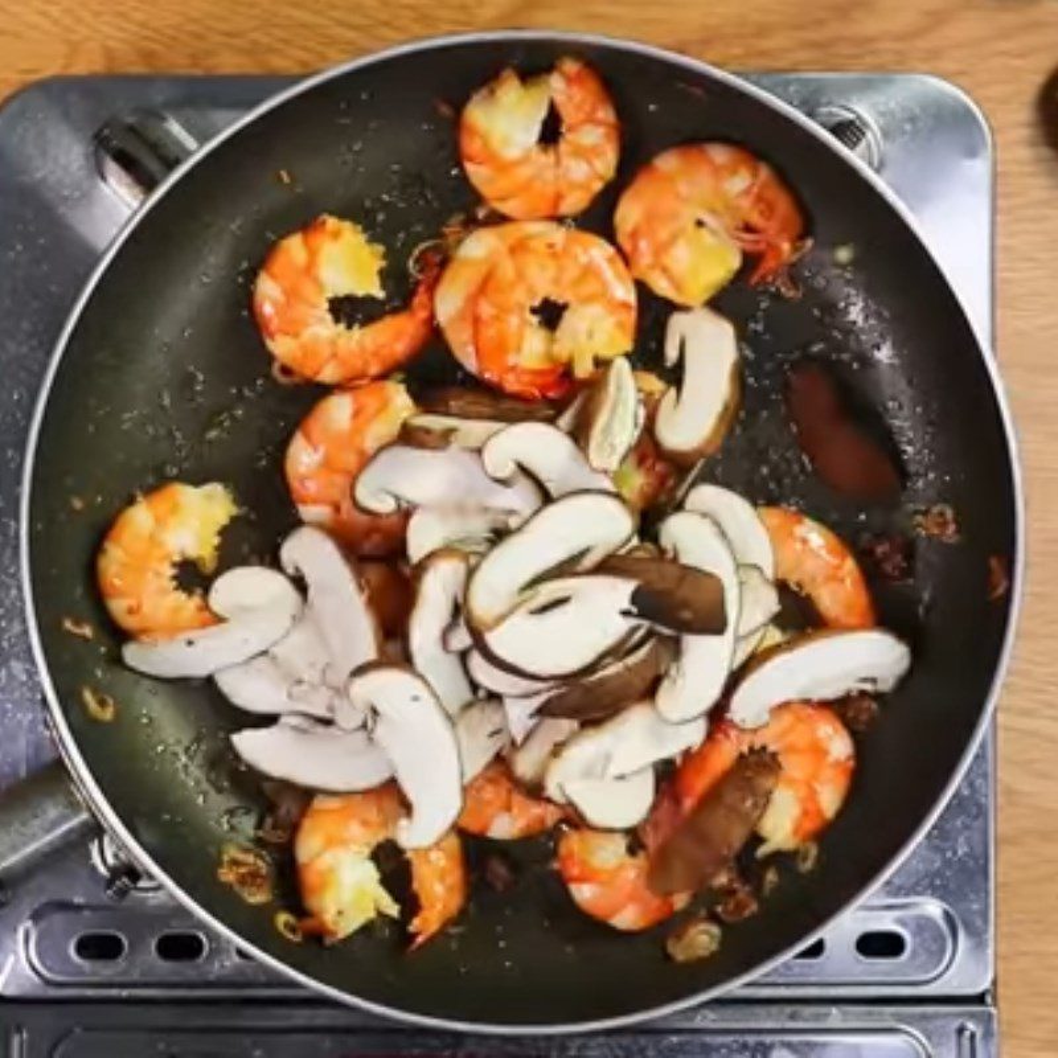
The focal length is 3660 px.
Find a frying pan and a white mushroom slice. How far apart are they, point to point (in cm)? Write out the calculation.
Frying pan: pixel (237, 422), depth ≈ 105.1 cm
White mushroom slice: pixel (700, 651), depth ≈ 100.9 cm
Difference in the image plane ≈ 14.6 cm
Depth difference = 105.1 − 100.9 = 4.2 cm
Total distance = √(difference in the image plane² + depth difference²) = √(14.6² + 4.2²) = 15.2 cm
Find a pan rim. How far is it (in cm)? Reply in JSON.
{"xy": [27, 489], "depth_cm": 100.7}
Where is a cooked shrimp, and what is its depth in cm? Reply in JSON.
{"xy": [536, 306], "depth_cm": 102.0}
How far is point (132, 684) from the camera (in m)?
1.043
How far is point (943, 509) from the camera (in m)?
1.038
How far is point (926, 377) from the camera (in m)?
1.037
